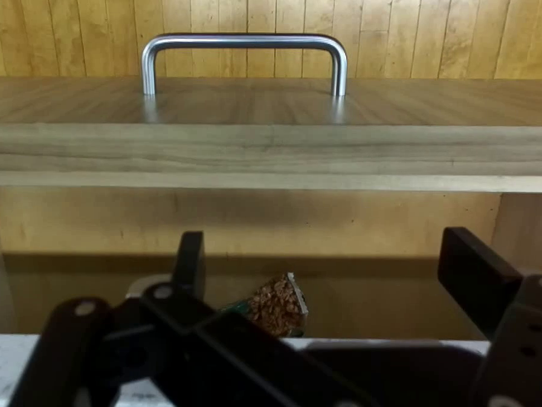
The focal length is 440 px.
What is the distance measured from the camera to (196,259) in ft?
0.441

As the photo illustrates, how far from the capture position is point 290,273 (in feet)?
1.056

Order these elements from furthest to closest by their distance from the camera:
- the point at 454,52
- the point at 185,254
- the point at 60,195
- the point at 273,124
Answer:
the point at 454,52 > the point at 60,195 > the point at 273,124 > the point at 185,254

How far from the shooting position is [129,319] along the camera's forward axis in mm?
112

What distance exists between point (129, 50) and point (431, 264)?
83.0 centimetres

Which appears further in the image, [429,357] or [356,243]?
[356,243]

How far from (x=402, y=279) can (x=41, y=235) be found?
0.259 m

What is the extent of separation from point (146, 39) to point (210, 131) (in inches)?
33.12

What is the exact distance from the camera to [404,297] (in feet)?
1.092

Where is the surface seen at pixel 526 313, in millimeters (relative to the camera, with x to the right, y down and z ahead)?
(56, 24, 103)

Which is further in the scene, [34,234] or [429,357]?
[34,234]

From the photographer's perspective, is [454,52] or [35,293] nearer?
[35,293]

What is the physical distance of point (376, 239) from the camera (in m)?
0.317

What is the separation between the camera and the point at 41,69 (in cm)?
94.4

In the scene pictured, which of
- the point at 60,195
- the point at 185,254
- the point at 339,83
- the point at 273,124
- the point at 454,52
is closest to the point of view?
the point at 185,254

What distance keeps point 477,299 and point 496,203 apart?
0.187 meters

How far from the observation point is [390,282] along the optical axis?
329mm

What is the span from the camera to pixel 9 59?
935mm

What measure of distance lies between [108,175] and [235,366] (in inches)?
5.30

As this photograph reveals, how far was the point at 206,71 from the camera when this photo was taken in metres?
0.950

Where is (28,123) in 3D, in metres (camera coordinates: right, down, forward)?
(-0.104, -0.035, 0.184)

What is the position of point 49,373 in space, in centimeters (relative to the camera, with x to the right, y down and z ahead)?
(-4.4, 3.4, 8.5)

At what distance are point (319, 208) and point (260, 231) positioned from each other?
44 millimetres
